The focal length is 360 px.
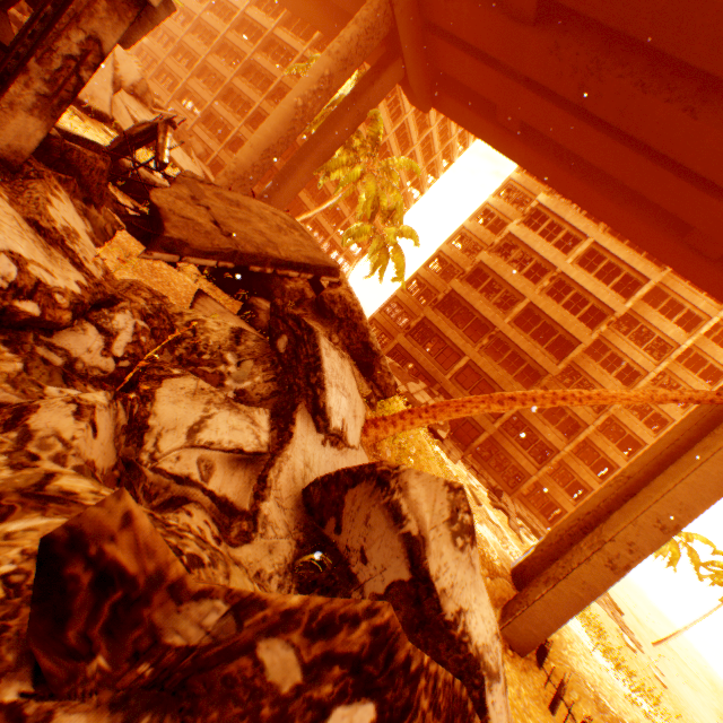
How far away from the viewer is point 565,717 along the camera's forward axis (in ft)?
34.9

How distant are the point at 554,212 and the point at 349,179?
52.4ft

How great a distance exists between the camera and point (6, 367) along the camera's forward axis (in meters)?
2.20

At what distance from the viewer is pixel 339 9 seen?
26375 mm

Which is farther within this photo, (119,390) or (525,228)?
(525,228)

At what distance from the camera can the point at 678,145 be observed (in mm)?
14062

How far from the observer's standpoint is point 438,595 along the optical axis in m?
2.48

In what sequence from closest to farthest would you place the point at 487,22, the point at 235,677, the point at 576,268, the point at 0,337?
the point at 235,677, the point at 0,337, the point at 487,22, the point at 576,268

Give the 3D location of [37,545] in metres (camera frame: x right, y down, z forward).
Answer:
(-1.09, 0.62, 1.22)

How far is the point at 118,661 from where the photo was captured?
0.91m

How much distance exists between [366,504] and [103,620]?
2.07 meters

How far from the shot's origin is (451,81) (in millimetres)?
22812

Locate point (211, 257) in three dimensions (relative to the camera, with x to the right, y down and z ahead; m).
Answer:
(-2.24, -1.56, 5.40)

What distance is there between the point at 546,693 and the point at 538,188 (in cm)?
3508

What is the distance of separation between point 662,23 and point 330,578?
18.0 meters

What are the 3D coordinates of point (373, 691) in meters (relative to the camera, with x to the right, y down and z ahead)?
(0.03, 0.92, 1.01)

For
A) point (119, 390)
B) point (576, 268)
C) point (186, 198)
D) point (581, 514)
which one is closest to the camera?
point (119, 390)

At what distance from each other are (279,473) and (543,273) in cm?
3174

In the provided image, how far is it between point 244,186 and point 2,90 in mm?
18683

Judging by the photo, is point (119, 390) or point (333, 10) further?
point (333, 10)

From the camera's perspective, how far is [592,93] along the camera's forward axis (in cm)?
1515

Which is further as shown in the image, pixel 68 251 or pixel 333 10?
pixel 333 10

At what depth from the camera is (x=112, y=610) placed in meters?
0.86
